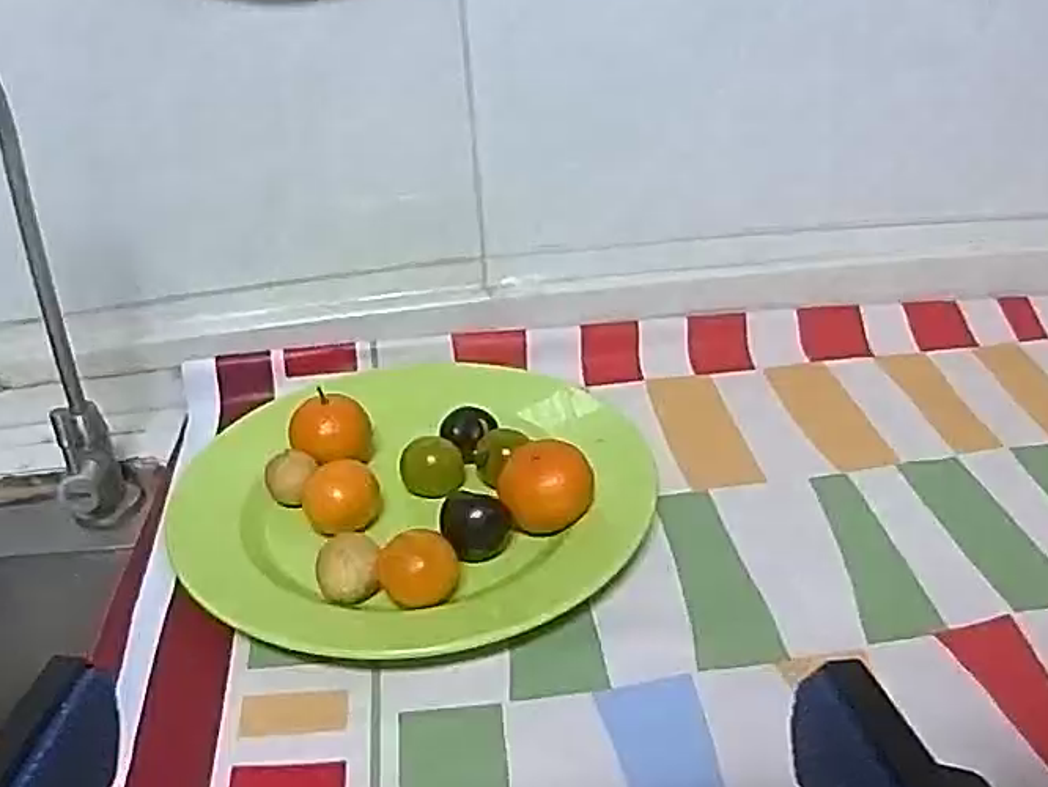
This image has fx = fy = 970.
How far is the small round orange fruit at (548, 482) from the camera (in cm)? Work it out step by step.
Actual size ≈ 3.9 cm
Edge pixels: (506, 509), (586, 459)
Size in the image = √((586 - 506)² + (509 - 459)²) = 94 px
Distance = focal length × actual size / size in the image = 970 × 3.9 / 94 = 40.2 cm
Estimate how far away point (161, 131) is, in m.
0.492
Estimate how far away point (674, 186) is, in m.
0.532
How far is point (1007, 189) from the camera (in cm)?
54.6
